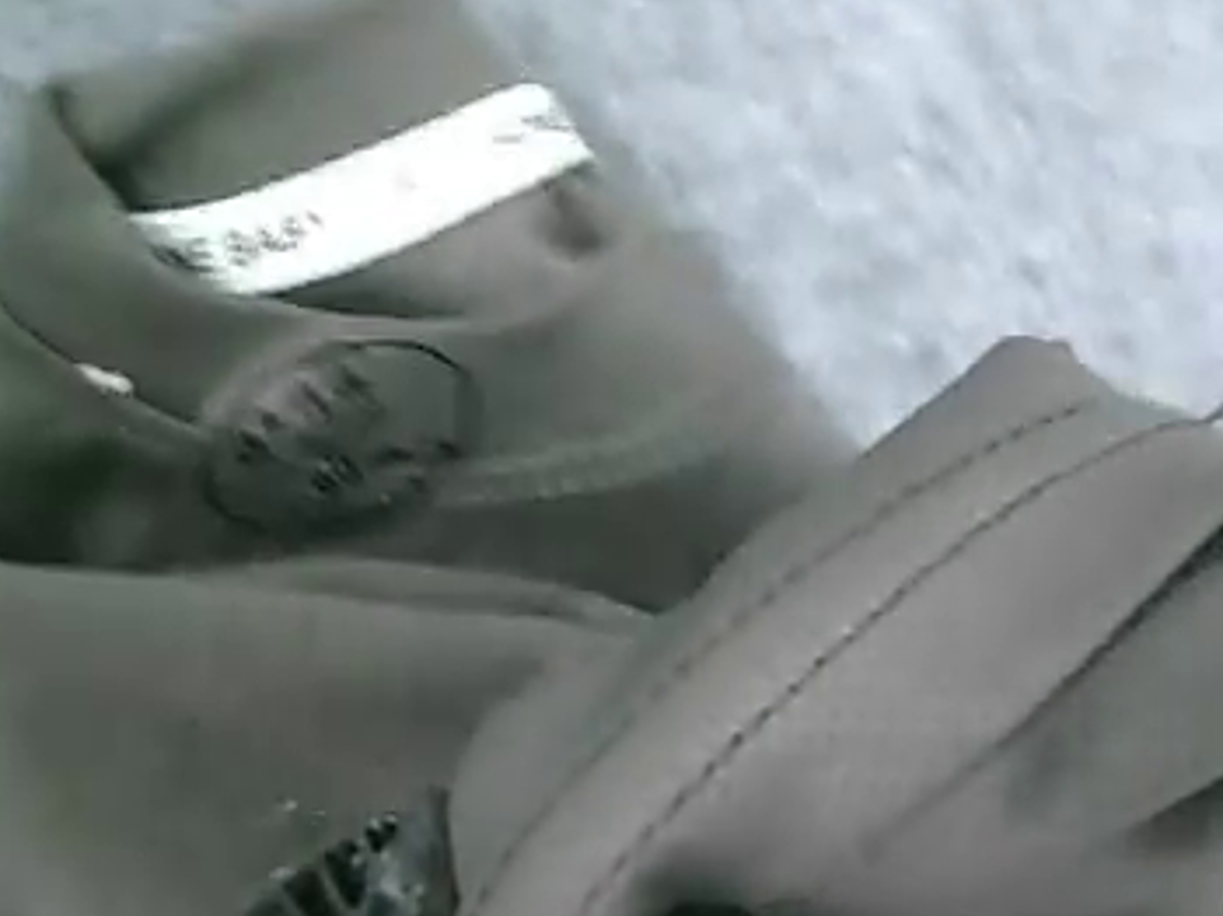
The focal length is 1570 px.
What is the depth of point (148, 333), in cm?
16.7
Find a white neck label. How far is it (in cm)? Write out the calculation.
Position in the image: (361, 201)
Edge pixels: (349, 150), (386, 256)
Size in pixels = sqrt((386 - 349)^2 + (256 - 150)^2) = 112 px
Real size: about 1.2 cm
Distance from the camera = focal length * real size / size in pixels = 1570 * 1.2 / 112 = 16.8 cm
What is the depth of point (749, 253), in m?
0.202
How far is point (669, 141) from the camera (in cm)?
20.1
